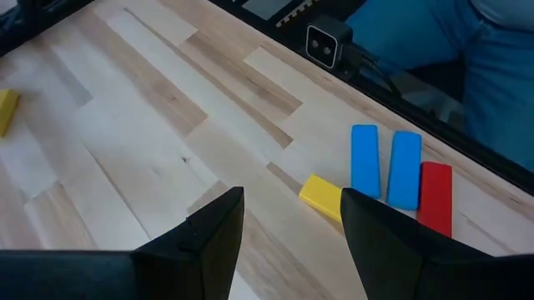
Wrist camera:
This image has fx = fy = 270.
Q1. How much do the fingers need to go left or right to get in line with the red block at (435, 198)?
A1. I'd say 13.4 centimeters to the right.

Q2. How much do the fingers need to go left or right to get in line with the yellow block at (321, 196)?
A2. I'd say 3.7 centimeters to the right.

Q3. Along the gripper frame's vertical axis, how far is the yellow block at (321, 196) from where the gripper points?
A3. Move the gripper 6.7 centimeters down.

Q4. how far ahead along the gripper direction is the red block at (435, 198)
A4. 11.0 centimeters forward.

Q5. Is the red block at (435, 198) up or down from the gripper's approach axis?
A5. Move the gripper down.

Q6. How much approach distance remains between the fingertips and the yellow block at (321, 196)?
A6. About 12.4 centimeters.

